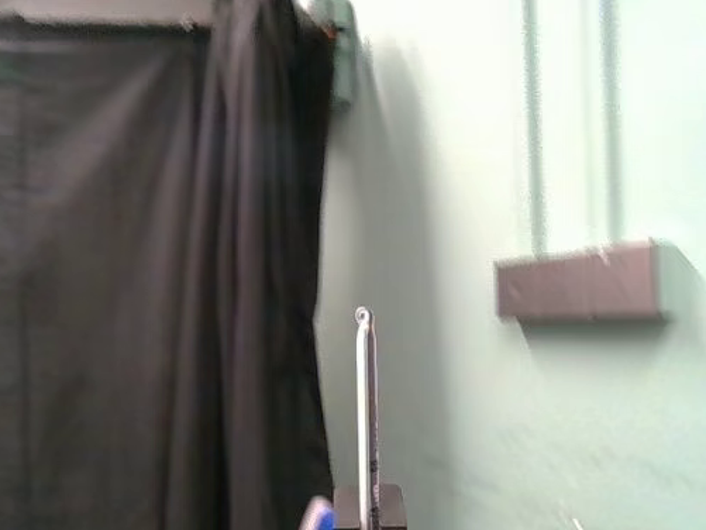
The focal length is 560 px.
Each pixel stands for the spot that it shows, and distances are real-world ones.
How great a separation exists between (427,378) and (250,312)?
14.46 inches

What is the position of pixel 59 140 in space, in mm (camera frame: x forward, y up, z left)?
(1252, 284, 667)

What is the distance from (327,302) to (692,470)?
3.249 feet

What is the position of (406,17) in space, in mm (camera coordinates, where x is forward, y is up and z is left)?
(1204, 519, -111)

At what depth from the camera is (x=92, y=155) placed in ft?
4.117

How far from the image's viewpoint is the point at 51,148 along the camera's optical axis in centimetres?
124.6

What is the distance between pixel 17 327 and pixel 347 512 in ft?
4.180

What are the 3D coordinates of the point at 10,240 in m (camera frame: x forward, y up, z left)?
(1.206, 0.055, 0.762)

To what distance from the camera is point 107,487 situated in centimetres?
115.3

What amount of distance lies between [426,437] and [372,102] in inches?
30.25

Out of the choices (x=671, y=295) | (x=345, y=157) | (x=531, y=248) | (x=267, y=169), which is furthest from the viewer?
(x=345, y=157)

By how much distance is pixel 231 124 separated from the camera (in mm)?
1145

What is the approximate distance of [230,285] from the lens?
106.3 centimetres

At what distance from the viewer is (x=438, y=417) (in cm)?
104.6

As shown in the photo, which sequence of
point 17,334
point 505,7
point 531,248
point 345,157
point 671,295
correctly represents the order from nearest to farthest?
1. point 671,295
2. point 531,248
3. point 505,7
4. point 17,334
5. point 345,157

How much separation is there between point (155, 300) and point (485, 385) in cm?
72.2

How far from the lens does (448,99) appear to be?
1058mm

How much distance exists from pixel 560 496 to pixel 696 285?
35.4 cm

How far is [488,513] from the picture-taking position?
90.8 cm

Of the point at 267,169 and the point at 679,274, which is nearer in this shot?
the point at 679,274

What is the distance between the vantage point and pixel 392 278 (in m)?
1.217

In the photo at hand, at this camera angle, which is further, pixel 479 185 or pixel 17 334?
pixel 17 334

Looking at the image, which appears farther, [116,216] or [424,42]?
[116,216]
